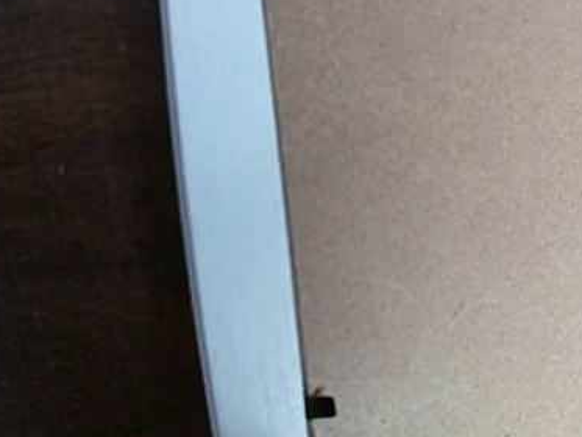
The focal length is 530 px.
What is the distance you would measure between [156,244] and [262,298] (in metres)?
0.022

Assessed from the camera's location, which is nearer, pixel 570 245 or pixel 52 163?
pixel 52 163

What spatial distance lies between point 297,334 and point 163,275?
0.026 m

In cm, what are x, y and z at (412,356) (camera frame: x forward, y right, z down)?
(10.6, 2.6, 2.9)

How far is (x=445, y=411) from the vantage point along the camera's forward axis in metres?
0.108

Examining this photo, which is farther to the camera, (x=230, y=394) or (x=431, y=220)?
(x=431, y=220)

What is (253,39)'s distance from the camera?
86 mm

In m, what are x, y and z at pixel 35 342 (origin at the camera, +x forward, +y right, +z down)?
(0.086, -0.046, 0.022)

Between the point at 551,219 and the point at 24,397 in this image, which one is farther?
the point at 551,219

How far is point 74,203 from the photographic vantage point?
0.087 metres

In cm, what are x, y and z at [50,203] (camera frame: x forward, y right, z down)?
(8.6, -4.2, -0.3)

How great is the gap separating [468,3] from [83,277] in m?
0.100

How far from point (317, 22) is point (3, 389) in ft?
0.300

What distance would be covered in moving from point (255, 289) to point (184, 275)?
15 millimetres

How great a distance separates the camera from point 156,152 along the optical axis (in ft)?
0.299

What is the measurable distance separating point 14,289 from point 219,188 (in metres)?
0.041

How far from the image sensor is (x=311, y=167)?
0.319ft

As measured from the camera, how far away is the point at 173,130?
0.277 ft

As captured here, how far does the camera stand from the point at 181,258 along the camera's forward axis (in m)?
0.093

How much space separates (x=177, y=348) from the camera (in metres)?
0.093

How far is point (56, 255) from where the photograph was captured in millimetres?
86
